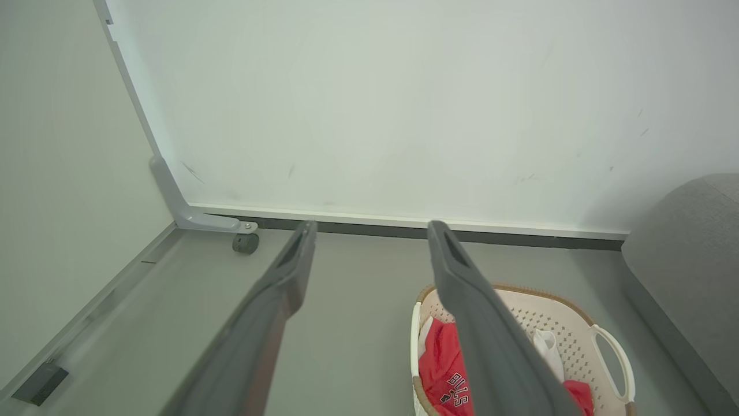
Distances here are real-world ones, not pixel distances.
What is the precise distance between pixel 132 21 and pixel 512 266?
994 mm

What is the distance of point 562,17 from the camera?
475 mm

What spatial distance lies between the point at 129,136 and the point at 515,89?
0.783 meters

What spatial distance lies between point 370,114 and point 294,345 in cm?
50.1

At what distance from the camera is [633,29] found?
474mm

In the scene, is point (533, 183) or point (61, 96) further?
point (533, 183)

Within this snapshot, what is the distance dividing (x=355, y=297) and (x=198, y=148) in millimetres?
520

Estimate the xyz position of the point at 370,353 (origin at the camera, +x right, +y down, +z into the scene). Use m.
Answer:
(0.005, 0.258, 0.542)

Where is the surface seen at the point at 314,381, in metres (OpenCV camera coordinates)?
(-0.097, 0.289, 0.498)

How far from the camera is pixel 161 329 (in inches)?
21.88

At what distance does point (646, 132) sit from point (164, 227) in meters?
1.131

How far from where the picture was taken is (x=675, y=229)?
1.636 feet

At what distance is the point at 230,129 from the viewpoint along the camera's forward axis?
2.092ft

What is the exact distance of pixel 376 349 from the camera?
0.548m

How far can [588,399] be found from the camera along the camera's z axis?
1.330ft

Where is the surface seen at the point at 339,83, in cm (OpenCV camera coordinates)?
(-5.9, -28.1, 56.7)

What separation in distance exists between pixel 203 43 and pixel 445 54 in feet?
1.550

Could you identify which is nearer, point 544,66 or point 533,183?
point 544,66

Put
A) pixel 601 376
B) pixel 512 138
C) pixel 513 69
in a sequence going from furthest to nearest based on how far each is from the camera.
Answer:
1. pixel 512 138
2. pixel 513 69
3. pixel 601 376

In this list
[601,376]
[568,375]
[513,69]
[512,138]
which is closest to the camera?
[601,376]

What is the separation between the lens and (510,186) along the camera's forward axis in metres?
0.684

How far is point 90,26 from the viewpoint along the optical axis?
43.5 centimetres
